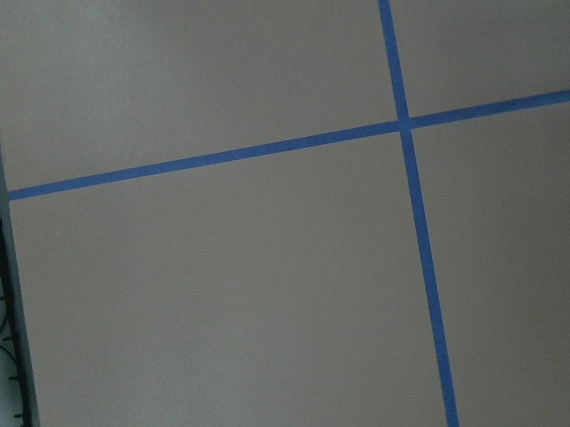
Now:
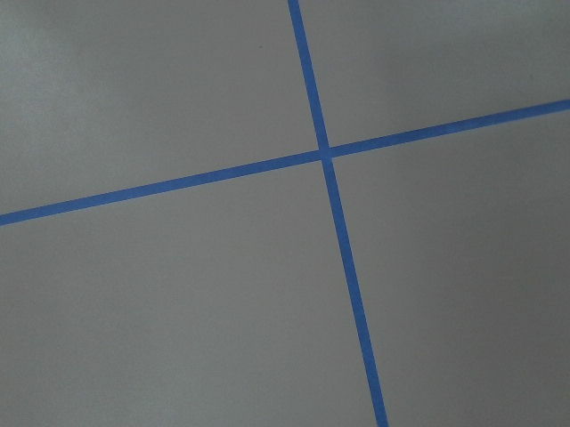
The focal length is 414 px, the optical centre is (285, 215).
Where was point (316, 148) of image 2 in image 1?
[395, 118]
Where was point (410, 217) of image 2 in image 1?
[492, 194]
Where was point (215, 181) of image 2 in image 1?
[288, 150]
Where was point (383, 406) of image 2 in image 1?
[452, 386]
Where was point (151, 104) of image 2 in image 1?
[227, 71]
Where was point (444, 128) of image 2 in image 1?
[535, 100]
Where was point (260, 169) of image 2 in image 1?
[334, 139]
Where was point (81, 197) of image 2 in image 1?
[157, 162]
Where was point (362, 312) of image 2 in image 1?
[434, 290]
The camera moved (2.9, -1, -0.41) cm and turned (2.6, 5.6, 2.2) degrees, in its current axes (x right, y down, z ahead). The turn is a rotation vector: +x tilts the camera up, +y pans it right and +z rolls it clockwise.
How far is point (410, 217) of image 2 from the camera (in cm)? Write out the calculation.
Same point in image 1: (492, 194)
Lens distortion: small
Without the rotation = (492, 194) rotated by (-2.6, -5.6, -2.2) degrees = (443, 206)
Parallax in x = 443 - 410 = 33 px
Pixels from centre = 443 - 285 = 158 px
Depth = (focal length * move right - pixels from centre * move ahead) / parallax = (414 * 2.9 - 158 * (-0.41)) / 33 = (1200.6 - (-64.78)) / 33 = 1265.38 / 33 = 38.3 cm
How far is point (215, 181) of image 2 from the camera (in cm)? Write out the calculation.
Same point in image 1: (288, 150)
Lens distortion: small
Without the rotation = (288, 150) rotated by (-2.6, -5.6, -2.2) degrees = (245, 170)
Parallax in x = 245 - 215 = 30 px
Pixels from centre = 245 - 285 = -40 px
Depth = (focal length * move right - pixels from centre * move ahead) / parallax = (414 * 2.9 - (-40) * (-0.41)) / 30 = (1200.6 - 16.4) / 30 = 1184.2 / 30 = 39.5 cm
